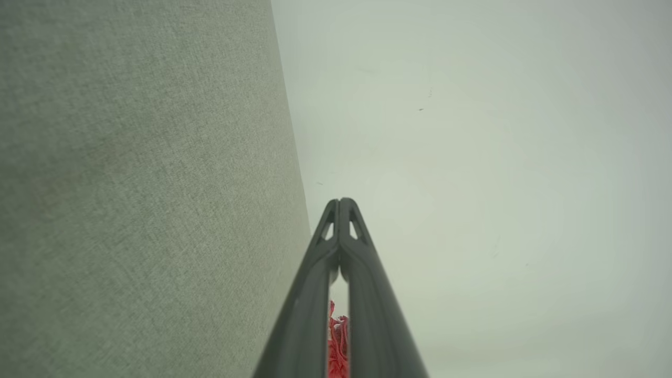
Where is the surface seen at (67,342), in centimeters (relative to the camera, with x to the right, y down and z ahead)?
(-12.5, 7.5, 11.0)

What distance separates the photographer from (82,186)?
11.9cm

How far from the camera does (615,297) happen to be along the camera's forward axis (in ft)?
2.08

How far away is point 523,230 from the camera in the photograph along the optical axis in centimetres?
58.0

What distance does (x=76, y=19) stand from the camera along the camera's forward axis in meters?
0.11

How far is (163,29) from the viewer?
0.549 feet

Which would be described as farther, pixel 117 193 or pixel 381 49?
pixel 381 49

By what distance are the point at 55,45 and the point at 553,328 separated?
104.0 centimetres

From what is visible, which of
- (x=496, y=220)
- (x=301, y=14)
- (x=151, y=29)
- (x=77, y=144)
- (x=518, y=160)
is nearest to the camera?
(x=77, y=144)

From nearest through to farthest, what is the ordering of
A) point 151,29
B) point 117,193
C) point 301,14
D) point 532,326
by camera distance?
point 117,193 → point 151,29 → point 301,14 → point 532,326

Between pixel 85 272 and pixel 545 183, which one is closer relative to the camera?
pixel 85 272

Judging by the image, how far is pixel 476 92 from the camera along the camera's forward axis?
1.529 feet

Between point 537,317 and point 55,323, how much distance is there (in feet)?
3.04

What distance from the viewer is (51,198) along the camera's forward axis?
4.17 inches

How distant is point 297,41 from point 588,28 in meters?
0.50

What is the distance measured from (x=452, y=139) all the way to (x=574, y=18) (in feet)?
0.90

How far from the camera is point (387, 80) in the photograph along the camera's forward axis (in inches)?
18.50

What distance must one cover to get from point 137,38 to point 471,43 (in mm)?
480

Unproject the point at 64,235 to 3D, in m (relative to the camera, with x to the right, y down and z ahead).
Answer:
(-0.124, 0.025, 0.111)

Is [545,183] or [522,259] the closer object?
[545,183]

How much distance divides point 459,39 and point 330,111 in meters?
0.26

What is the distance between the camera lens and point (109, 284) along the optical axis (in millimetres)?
131

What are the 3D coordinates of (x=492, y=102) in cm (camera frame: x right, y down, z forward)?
(29.2, -14.8, 47.1)
